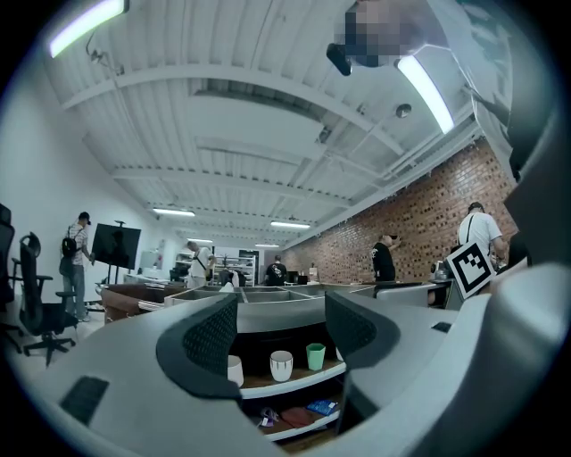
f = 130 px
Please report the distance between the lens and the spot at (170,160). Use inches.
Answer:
74.1 inches
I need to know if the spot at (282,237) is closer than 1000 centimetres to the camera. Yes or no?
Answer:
Yes
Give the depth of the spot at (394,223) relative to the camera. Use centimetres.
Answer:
224.7 centimetres
